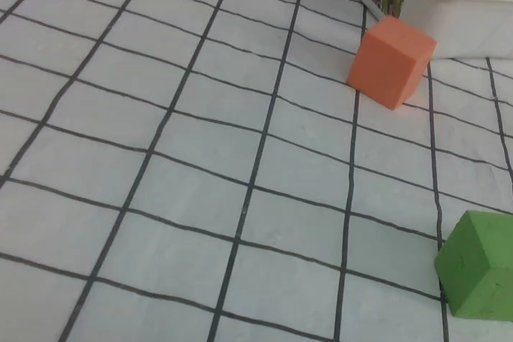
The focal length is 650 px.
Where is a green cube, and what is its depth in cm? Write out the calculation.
Location: (497, 270)
Endpoints: (492, 319), (502, 214)
Size in pixels = √((502 - 492)² + (319 - 214)²) = 105 px
Actual size ≈ 4.7 cm
Distance from the camera = focal length · actual size / size in pixels = 650 · 4.7 / 105 = 29.1 cm
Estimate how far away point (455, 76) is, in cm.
45.9
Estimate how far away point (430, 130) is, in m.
0.398
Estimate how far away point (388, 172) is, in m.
0.353
